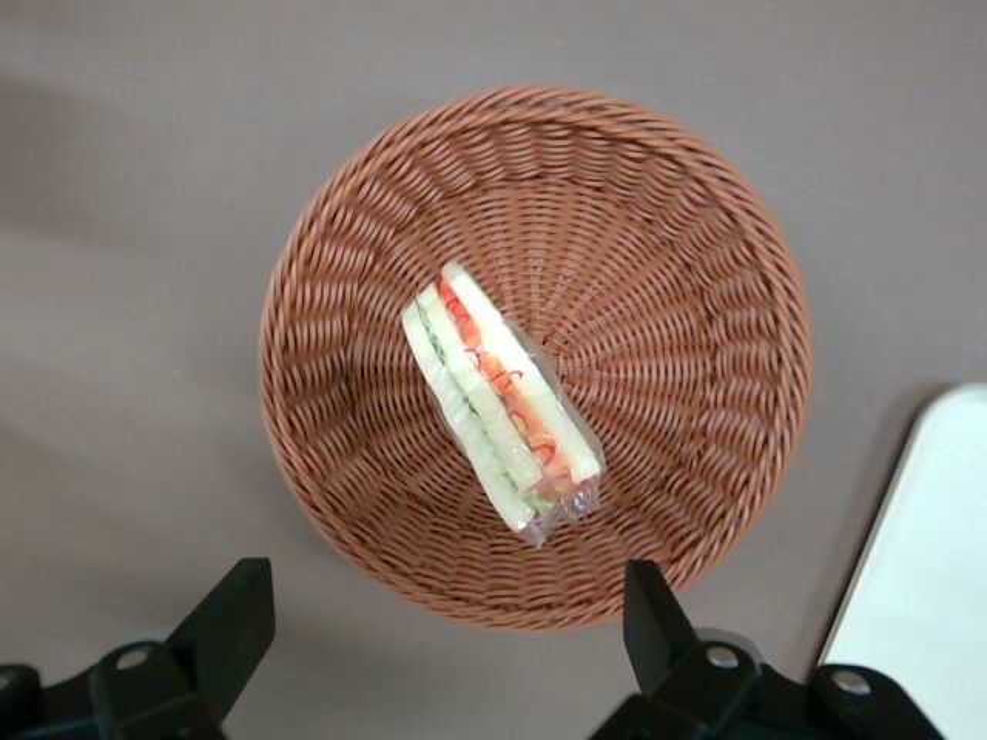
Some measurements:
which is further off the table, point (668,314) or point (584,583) Of point (668,314) and point (584,583), point (584,583) is higher.
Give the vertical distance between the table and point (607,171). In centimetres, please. Point (607,171) is 2.9cm above the table.
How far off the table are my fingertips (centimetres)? The fingertips are 21.5cm off the table.
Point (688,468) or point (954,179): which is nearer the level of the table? The one that's lower is point (954,179).
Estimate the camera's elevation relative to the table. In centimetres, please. The camera is 36.8cm above the table.
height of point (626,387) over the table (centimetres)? Point (626,387) is 1.7cm above the table.
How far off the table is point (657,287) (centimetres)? Relative to the table, the height of point (657,287) is 1.6cm.
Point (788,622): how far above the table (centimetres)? Measured up from the table, point (788,622) is at 0.0cm.
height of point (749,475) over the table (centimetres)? Measured up from the table, point (749,475) is at 5.2cm.
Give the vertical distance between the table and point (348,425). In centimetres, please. Relative to the table, the height of point (348,425) is 1.5cm.
